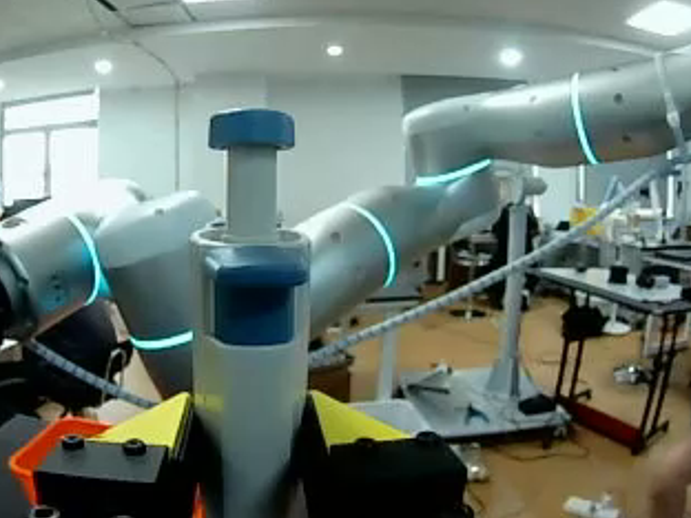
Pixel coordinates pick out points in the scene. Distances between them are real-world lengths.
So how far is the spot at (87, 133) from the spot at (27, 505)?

5.6 m.

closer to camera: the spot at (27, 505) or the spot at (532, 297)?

The spot at (27, 505).

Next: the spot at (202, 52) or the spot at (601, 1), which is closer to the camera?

The spot at (601, 1).

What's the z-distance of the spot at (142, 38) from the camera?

3.4 m.

